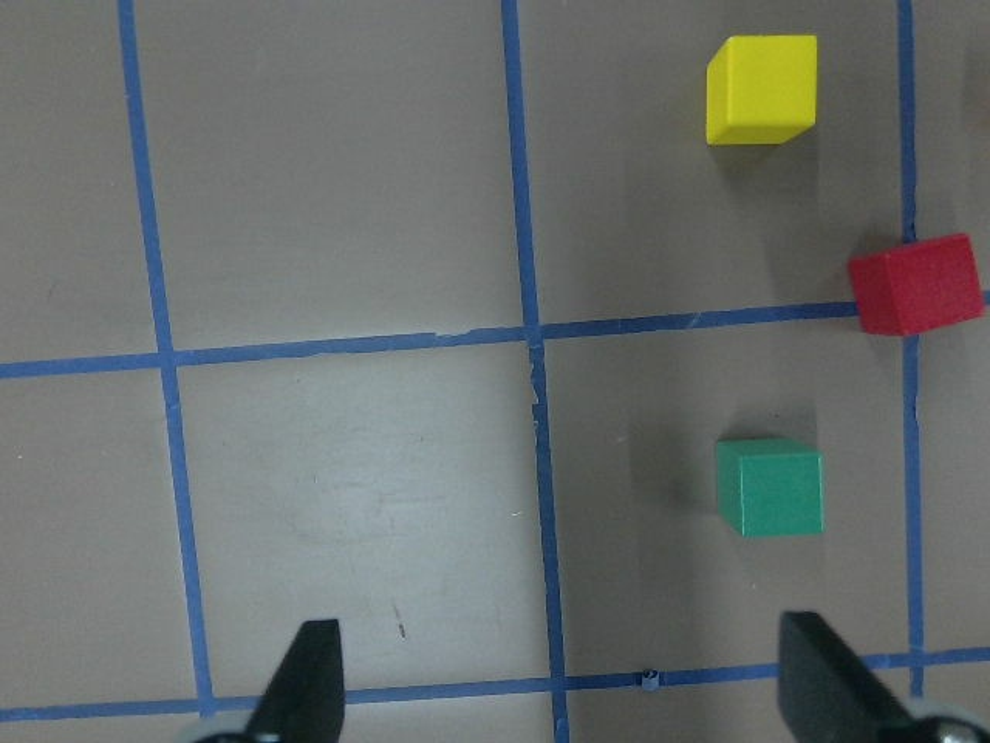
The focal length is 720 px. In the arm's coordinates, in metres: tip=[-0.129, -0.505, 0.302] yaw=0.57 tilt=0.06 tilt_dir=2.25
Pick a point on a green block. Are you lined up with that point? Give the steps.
Green block: pixel (771, 496)
Where the gripper would land: (525, 437)
Offset right in the image ≈ 0.141 m
Offset up in the image ≈ -0.031 m
Image right, in the arm's axes = (cos(yaw), sin(yaw)) = (cos(0.57), sin(0.57)) = (0.842, 0.540)
Image up, in the arm's axes = (-sin(yaw), cos(yaw)) = (-0.540, 0.842)
Move = offset right × image right + offset up × image up = 0.141 × (0.842, 0.540) + (-0.031) × (-0.540, 0.842) = (0.135, 0.050) m
Target = tip + move = (-0.129, -0.505) + (0.135, 0.050) = (0.006, -0.455) m
Length of the move = √(0.135² + 0.050²) = 0.144 m
Lined up (within 0.02 m)? 0.144 ≥ 0.02, so no
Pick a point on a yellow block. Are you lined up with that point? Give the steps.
Yellow block: pixel (761, 76)
Where the gripper would land: (525, 437)
Offset right in the image ≈ 0.135 m
Offset up in the image ≈ 0.207 m
Image right, in the arm's axes = (cos(yaw), sin(yaw)) = (cos(0.57), sin(0.57)) = (0.842, 0.540)
Image up, in the arm's axes = (-sin(yaw), cos(yaw)) = (-0.540, 0.842)
Move = offset right × image right + offset up × image up = 0.135 × (0.842, 0.540) + 0.207 × (-0.540, 0.842) = (0.002, 0.247) m
Target = tip + move = (-0.129, -0.505) + (0.002, 0.247) = (-0.127, -0.258) m
Length of the move = √(0.002² + 0.247²) = 0.247 m
Lined up (within 0.02 m)? 0.247 ≥ 0.02, so no
